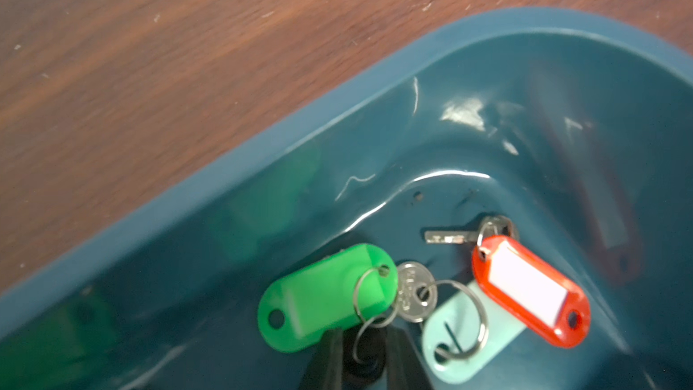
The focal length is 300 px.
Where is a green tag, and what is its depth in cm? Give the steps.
Position in the image: (305, 304)
Edge pixels: (259, 328), (395, 266)
Apparent size = sqrt((395 - 259)^2 + (328 - 266)^2) = 149 px
Actual size: about 4.7 cm
Distance from the camera = focal length * actual size / apparent size = 300 * 4.7 / 149 = 9.5 cm
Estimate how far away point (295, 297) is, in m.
0.10
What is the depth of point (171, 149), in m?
0.12
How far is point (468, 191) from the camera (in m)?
0.11
